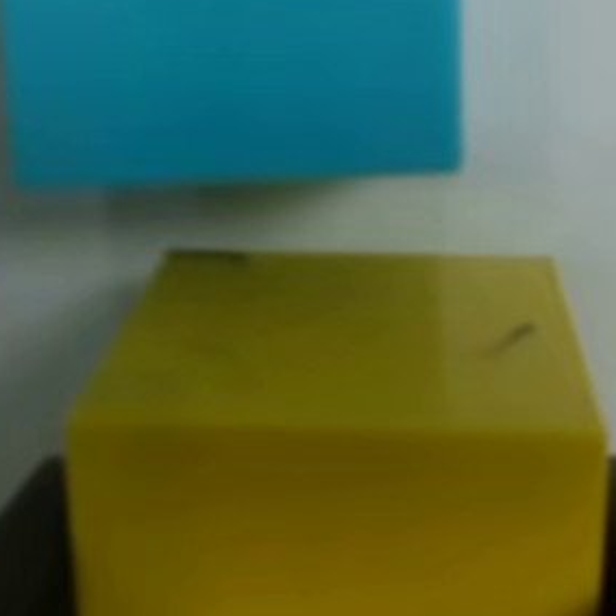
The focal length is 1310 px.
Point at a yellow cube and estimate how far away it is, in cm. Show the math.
Position in the image: (340, 475)
Edges: (70, 497), (606, 497)
Apparent span = 606 − 70 = 536 px
Actual span ≈ 3.9 cm
Distance = focal length × actual span ÷ apparent span = 1310 × 3.9 ÷ 536 = 9.5 cm
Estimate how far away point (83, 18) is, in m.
0.12
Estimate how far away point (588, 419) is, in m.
0.10
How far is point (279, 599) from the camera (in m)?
0.10
